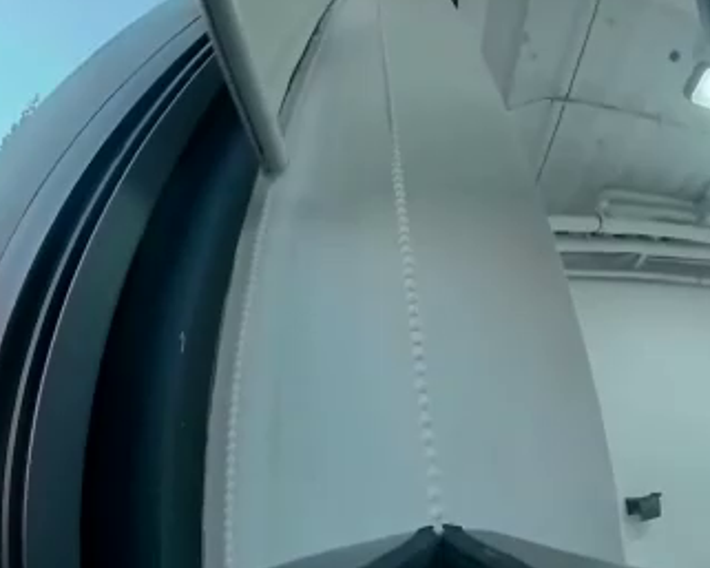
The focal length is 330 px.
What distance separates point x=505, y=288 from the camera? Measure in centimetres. 19.7 centimetres from the camera.
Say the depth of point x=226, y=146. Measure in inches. 10.5 inches from the camera.
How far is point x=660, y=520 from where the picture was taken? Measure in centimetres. 95.1 centimetres from the camera.
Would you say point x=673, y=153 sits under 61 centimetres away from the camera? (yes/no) no
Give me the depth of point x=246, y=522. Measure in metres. Depth: 0.150 metres.
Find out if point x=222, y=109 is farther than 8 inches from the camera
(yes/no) yes
